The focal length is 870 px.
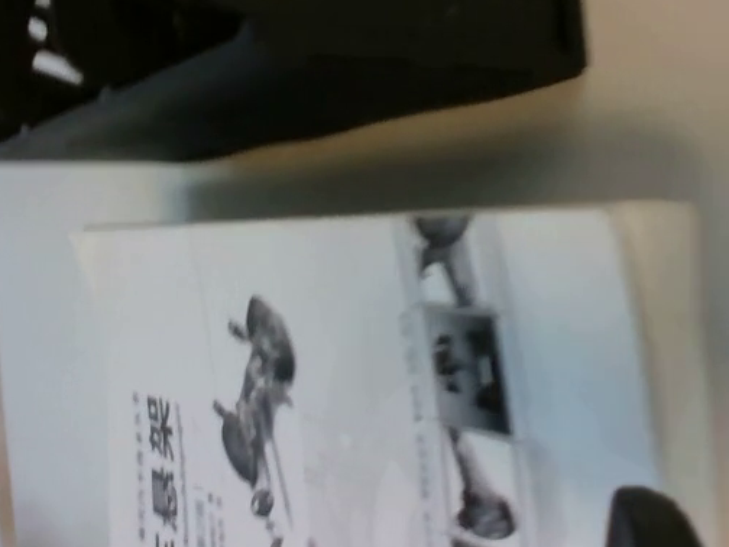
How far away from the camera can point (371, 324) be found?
0.194 meters

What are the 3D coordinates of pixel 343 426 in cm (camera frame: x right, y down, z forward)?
(-0.5, 3.6, 20.4)

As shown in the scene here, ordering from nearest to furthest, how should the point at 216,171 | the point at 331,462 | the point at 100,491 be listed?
the point at 331,462 < the point at 216,171 < the point at 100,491

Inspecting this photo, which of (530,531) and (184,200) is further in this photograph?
(184,200)

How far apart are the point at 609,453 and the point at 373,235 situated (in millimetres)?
72

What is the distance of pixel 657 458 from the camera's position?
0.138m

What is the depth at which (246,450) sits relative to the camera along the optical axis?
0.241m

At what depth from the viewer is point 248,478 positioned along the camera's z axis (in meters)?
0.241

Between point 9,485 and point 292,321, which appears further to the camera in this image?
point 9,485

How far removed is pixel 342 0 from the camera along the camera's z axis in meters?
0.169

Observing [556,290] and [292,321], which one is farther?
[292,321]

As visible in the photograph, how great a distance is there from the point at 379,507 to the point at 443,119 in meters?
0.114

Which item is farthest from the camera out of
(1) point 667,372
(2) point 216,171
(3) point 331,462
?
(2) point 216,171

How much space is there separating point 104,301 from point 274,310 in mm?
114

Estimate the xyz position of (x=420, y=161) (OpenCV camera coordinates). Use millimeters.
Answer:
(17, -33, 262)

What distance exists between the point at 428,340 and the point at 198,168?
232mm

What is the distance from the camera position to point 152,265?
28.1 centimetres

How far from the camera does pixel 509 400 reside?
161 millimetres

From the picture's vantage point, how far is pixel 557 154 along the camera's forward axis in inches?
8.64

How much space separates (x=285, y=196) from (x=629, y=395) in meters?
0.206

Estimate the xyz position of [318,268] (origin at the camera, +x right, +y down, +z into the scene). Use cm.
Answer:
(-1.1, -0.1, 20.9)

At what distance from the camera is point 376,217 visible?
7.51 inches

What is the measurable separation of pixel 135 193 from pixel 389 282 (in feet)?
0.979
